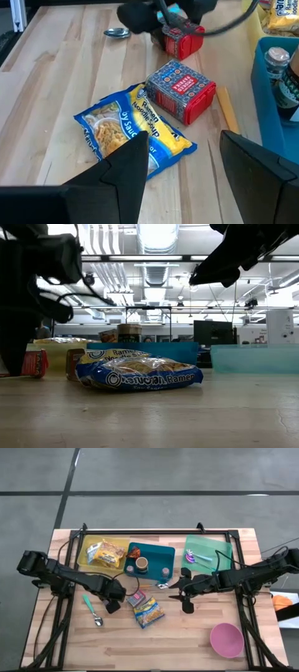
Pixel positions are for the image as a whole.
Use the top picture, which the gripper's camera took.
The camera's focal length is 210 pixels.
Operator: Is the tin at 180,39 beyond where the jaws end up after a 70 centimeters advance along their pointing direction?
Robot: Nope.
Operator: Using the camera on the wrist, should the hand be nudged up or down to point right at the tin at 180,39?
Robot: up
